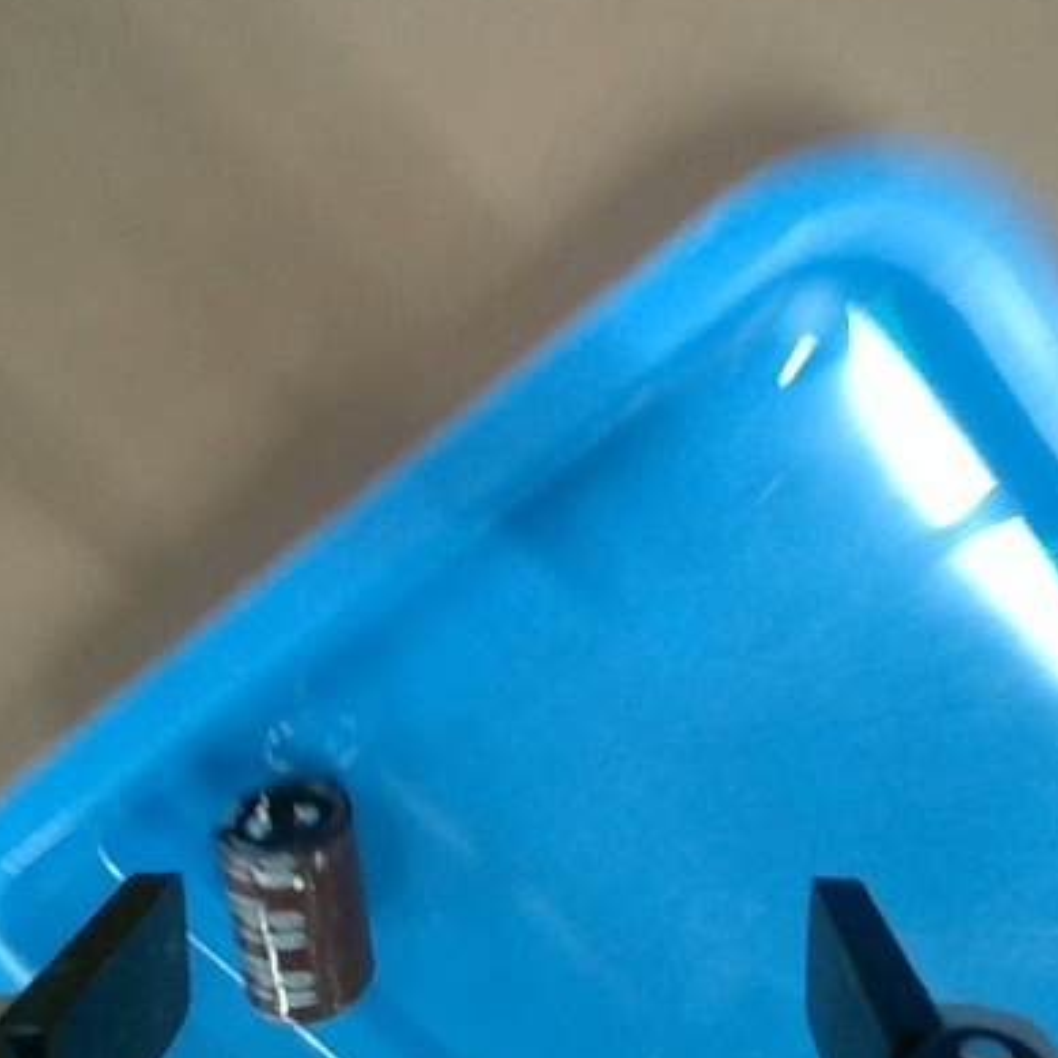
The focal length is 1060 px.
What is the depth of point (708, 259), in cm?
17.0
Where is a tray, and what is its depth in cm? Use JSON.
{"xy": [610, 499], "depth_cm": 21.4}
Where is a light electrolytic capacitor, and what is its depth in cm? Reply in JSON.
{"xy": [297, 896], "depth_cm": 20.7}
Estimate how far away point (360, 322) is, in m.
0.21
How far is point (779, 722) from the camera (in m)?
0.23
